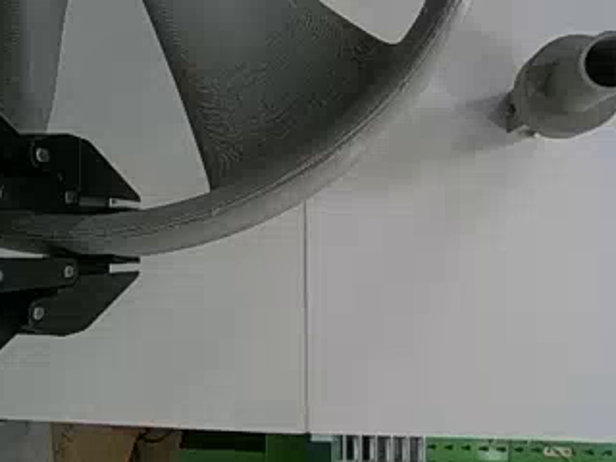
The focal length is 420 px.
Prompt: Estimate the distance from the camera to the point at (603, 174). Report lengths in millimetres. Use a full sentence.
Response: Seen from the camera, the point at (603, 174) lies at a depth of 363 mm.

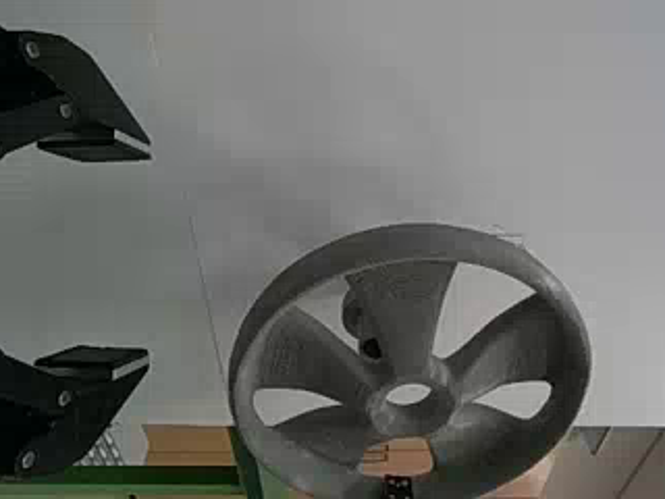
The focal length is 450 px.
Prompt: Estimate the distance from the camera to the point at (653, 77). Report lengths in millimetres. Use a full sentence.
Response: Seen from the camera, the point at (653, 77) lies at a depth of 397 mm.

